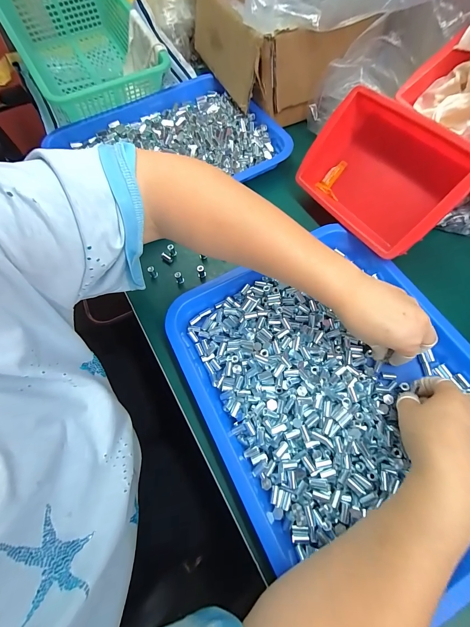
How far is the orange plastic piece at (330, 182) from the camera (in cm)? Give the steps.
Edges: (346, 162), (324, 193)
Real size ≈ 6.0 cm
Apparent size = √((346 − 324)² + (193 − 162)²) = 38 px
Focal length ≈ 280 px
Depth = focal length × real size / apparent size = 280 × 6.0 / 38 = 44.2 cm
